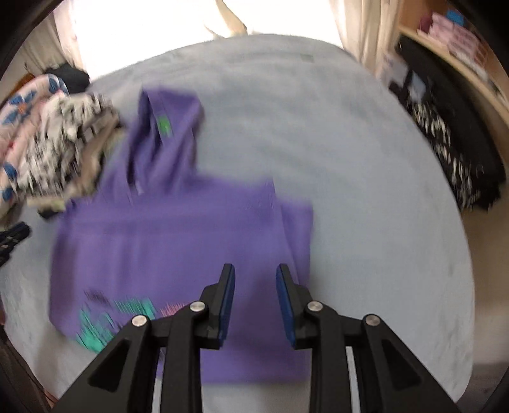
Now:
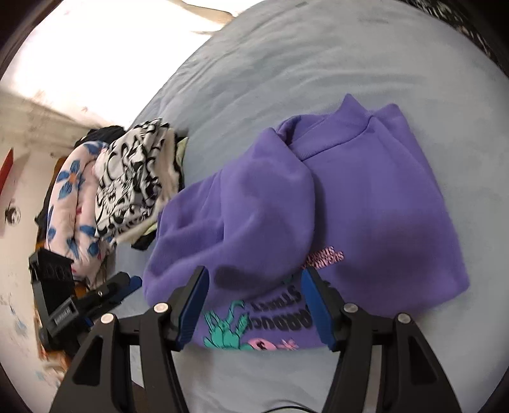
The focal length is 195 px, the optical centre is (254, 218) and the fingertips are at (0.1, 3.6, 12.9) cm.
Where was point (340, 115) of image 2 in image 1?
[251, 193]
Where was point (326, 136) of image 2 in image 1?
[228, 206]
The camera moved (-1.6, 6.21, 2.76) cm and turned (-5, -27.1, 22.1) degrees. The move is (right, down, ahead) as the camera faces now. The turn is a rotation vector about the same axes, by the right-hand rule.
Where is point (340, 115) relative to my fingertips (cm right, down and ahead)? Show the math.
Match in image 1: (251, 193)
Lens distortion: too large to triangulate
Depth by eye ~ 21.6 cm
Right of the camera ~ 11.4 cm
Down from the camera ~ -13.8 cm
Offset = (right, down, depth) - fingertips = (11.4, -13.8, 21.6) - (0.1, 3.6, 12.9) = (11.3, -17.4, 8.7) cm
Between the fingers? no
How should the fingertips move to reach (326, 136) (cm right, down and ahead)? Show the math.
Match in image 1: (228, 206)
Lens distortion: too large to triangulate
Depth by eye ~ 23.4 cm
Right of the camera ~ 9.7 cm
Down from the camera ~ -11.2 cm
Offset = (right, down, depth) - fingertips = (9.7, -11.2, 23.4) - (0.1, 3.6, 12.9) = (9.6, -14.8, 10.5) cm
Between the fingers? no
